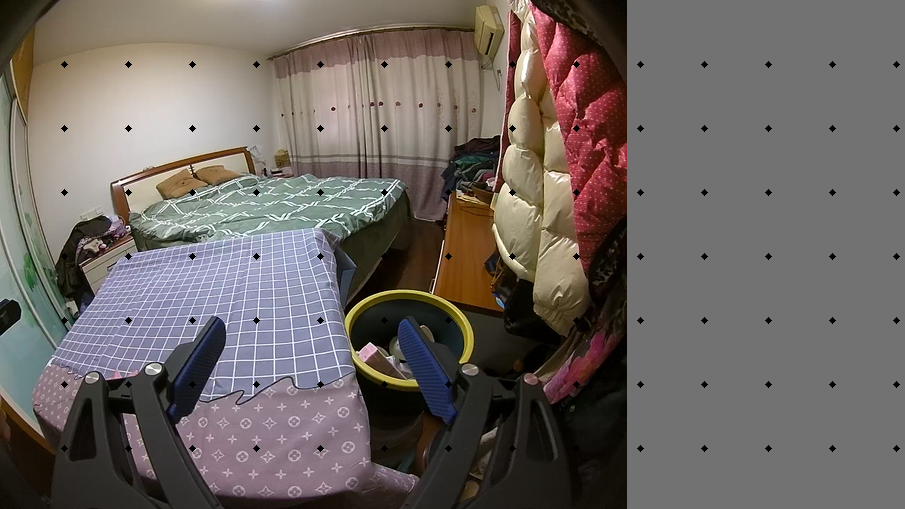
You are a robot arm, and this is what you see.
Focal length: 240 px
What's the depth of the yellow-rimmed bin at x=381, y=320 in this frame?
0.5 m

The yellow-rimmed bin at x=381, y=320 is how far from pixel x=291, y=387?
0.3 m

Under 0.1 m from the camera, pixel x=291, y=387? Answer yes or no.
No

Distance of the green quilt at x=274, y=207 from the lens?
1.6 m

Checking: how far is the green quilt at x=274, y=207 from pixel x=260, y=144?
2.2 m

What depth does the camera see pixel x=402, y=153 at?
2.6 m

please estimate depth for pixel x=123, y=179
1.8 m

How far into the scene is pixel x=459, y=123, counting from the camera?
2.1 m

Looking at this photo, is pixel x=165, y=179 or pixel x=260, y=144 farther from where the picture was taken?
Pixel x=260, y=144

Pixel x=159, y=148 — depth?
2.1 m

